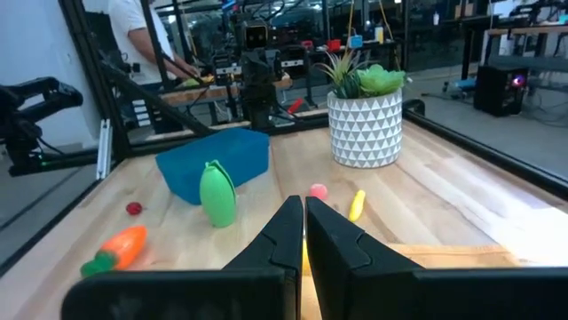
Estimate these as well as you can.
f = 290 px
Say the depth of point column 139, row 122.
69.8 in.
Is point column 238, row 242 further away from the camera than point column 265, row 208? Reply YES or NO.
NO.
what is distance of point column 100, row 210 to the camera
19.6 in.
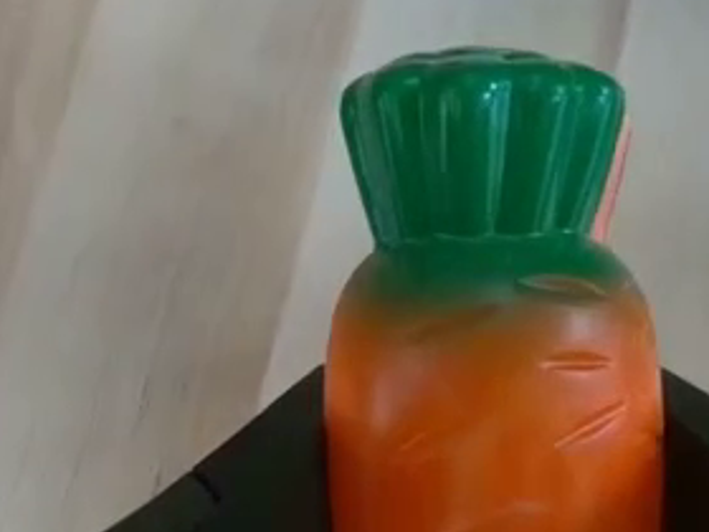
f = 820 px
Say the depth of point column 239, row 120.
5.5 in.
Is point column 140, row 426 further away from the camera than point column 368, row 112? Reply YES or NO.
YES.
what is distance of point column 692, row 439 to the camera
3.2 in.
